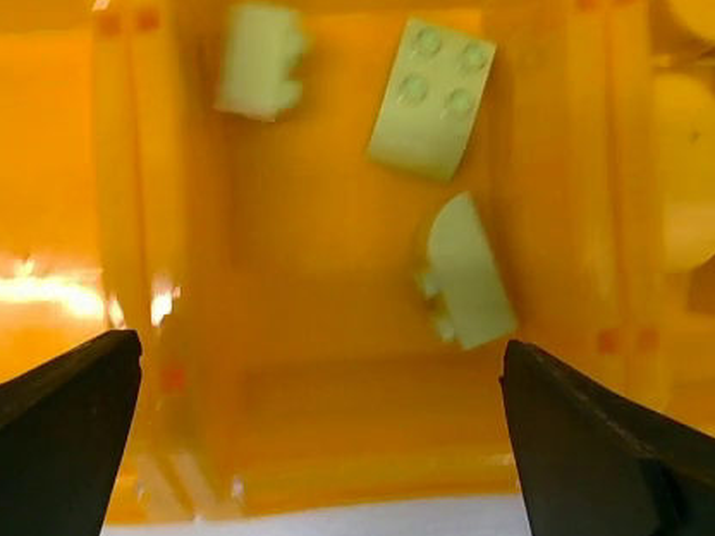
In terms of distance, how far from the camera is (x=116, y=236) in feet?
0.542

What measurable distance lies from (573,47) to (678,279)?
0.373 feet

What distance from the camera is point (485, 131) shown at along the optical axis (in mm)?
241

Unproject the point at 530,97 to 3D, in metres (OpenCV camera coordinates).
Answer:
(0.052, -0.051, 0.204)

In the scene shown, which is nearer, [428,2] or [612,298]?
[612,298]

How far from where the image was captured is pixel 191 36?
0.611ft

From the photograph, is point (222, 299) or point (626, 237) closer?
point (626, 237)

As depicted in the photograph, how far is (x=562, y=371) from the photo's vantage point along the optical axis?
0.393 ft

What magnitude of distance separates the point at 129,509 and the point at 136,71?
134 millimetres

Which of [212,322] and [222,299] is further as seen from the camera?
[222,299]

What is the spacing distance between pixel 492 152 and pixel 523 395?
0.128 m

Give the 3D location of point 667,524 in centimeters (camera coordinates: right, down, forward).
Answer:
(3.4, 2.8, 7.3)

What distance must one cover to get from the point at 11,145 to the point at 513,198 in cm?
17.5

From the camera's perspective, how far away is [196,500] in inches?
7.66

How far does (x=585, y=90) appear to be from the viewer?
0.172m

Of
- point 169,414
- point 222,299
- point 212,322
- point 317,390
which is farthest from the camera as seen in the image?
point 317,390

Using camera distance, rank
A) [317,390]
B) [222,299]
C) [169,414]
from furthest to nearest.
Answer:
[317,390], [222,299], [169,414]

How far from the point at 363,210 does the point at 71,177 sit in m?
0.104

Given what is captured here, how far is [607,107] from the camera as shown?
17.2 cm

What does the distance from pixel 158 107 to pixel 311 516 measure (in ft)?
0.517

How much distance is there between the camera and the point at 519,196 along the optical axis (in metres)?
0.218

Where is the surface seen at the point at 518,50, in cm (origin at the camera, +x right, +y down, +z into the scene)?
(5.1, -6.8, 21.4)

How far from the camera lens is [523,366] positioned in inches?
5.21
